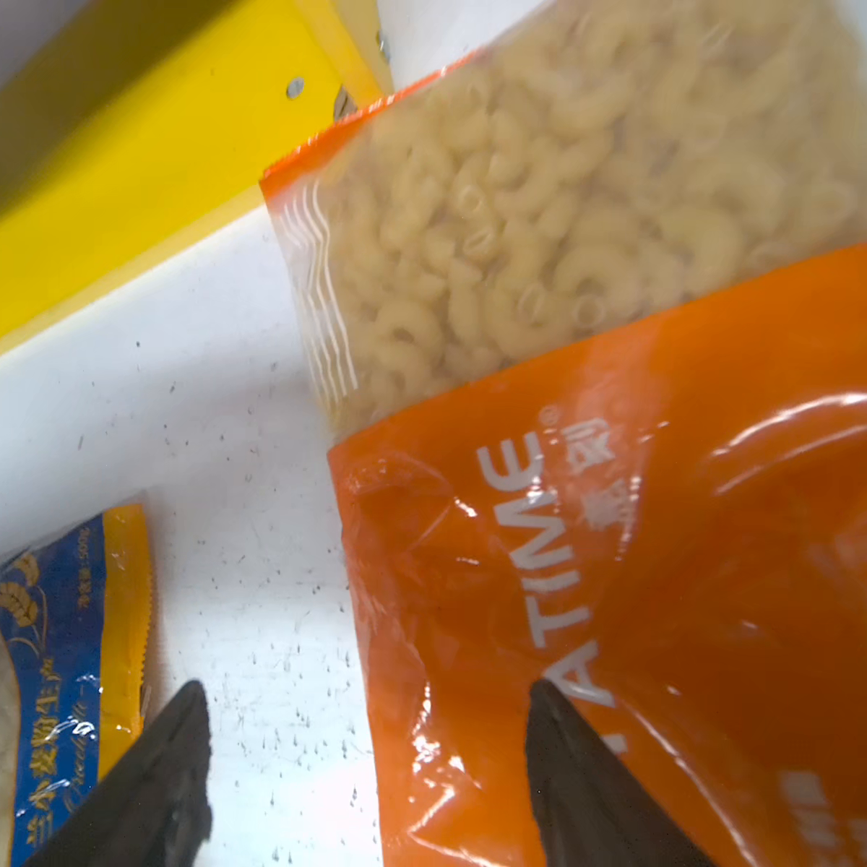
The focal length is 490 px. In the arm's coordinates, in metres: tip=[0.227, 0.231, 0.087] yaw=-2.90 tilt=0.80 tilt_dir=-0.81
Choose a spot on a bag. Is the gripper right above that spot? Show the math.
Bag: pixel (706, 503)
Where the gripper would land: (445, 658)
Gap right in the image ≈ 0.065 m
Gap up in the image ≈ 0.038 m
Image right, in the arm's axes = (cos(yaw), sin(yaw)) = (cos(-2.90), sin(-2.90)) = (-0.971, -0.239)
Image up, in the arm's axes = (-sin(yaw), cos(yaw)) = (0.239, -0.971)
Move = gap right · image right + gap up · image up = 0.065 · (-0.971, -0.239) + 0.038 · (0.239, -0.971) = (-0.054, -0.052) m
Goal = tip + move = (0.227, 0.231) + (-0.054, -0.052) = (0.173, 0.179) m
Length of the move = √((-0.054)² + (-0.052)²) = 0.075 m
Lined up (within 0.02 m)? 0.075 ≥ 0.02, so no
